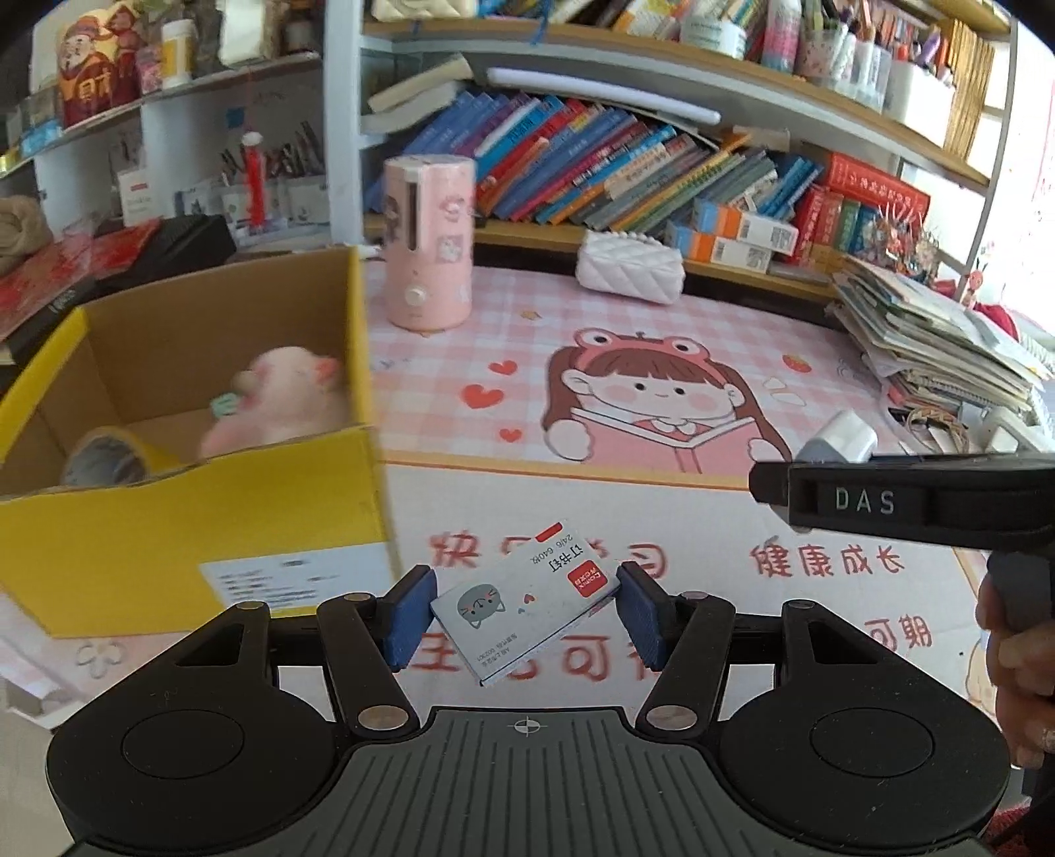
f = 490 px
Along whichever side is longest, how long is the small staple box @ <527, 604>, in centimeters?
Approximately 4.8 centimeters
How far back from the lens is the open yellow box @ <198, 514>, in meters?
Approximately 0.160 meters
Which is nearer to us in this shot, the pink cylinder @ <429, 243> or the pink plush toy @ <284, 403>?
The pink plush toy
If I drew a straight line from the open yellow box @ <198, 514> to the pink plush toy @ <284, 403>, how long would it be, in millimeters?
Approximately 74 millimeters
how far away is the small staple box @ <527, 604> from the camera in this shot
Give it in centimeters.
Approximately 13.4 centimeters
